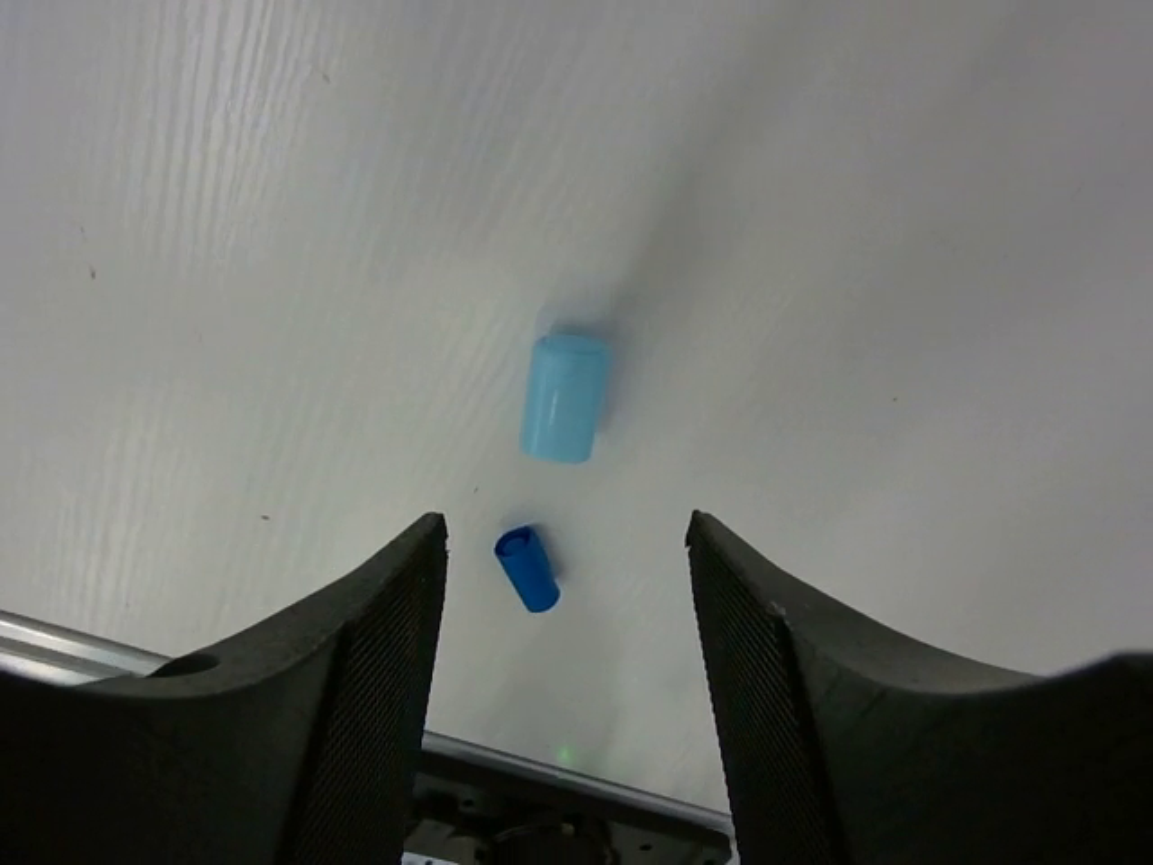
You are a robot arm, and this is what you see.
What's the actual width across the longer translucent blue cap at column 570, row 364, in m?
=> 0.024 metres
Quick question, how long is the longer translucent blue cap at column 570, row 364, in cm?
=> 4.0 centimetres
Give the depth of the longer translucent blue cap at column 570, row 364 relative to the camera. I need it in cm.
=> 21.2 centimetres
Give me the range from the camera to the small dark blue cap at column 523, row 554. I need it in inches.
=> 9.9 inches
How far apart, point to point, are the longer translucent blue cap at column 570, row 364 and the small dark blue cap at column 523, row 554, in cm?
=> 7.7 centimetres
